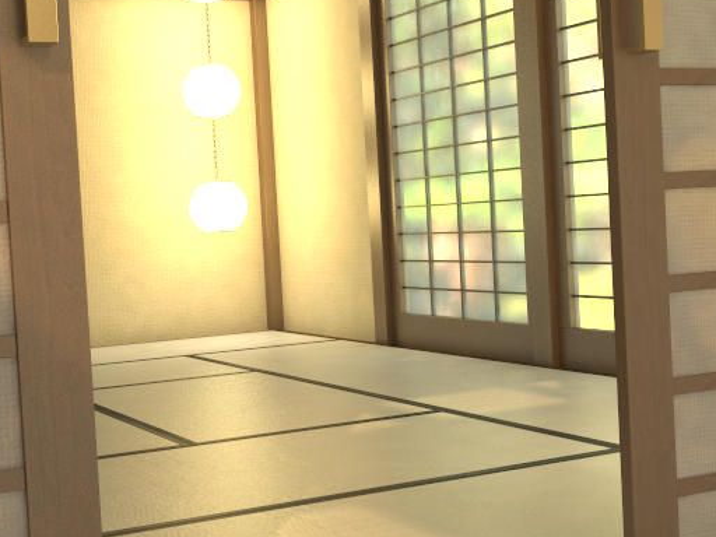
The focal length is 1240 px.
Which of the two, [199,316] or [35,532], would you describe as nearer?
[35,532]

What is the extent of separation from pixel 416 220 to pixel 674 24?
15.2ft

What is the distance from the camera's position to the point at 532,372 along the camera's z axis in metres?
5.53

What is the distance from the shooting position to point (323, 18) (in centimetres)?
758

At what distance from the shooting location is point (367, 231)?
727 centimetres

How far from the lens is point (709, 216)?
2.24 meters

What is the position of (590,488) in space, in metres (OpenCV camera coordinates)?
(0.60, 0.57, 3.23)

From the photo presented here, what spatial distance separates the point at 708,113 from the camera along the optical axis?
88.0 inches

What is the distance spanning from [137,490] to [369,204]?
3853 mm

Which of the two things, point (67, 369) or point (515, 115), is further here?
point (515, 115)

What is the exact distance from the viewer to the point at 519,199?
5.95 m

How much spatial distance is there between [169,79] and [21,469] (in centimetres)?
663

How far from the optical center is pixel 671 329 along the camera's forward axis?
7.22ft

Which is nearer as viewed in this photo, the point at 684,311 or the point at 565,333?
the point at 684,311

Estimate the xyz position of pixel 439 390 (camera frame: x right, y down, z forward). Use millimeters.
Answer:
(334, 502, 5110)

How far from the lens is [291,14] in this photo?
7.96m

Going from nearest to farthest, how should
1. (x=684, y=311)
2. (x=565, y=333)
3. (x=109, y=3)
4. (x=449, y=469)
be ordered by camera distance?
1. (x=684, y=311)
2. (x=449, y=469)
3. (x=565, y=333)
4. (x=109, y=3)

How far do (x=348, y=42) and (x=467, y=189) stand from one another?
1.47 metres

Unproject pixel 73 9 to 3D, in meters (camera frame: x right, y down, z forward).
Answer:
(-1.79, -1.63, 7.75)

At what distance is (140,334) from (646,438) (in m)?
6.13

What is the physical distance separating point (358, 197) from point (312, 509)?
14.2ft

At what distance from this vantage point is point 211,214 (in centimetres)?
750

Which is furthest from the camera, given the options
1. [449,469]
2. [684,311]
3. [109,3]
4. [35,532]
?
[109,3]
